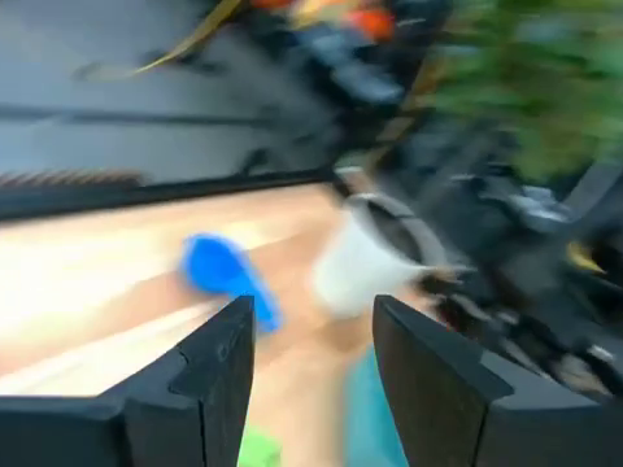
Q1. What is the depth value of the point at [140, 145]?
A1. approximately 2.17 m

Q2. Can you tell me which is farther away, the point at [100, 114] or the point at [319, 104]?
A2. the point at [319, 104]

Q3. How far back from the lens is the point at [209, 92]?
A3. approximately 3.09 m

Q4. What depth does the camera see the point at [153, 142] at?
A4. approximately 2.26 m

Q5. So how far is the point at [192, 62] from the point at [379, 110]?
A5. approximately 1.78 m

